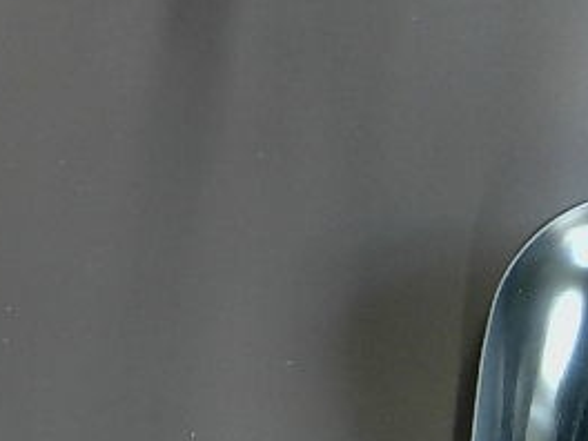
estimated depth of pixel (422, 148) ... 39 cm
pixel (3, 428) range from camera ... 37 cm
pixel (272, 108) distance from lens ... 39 cm
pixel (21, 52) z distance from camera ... 39 cm
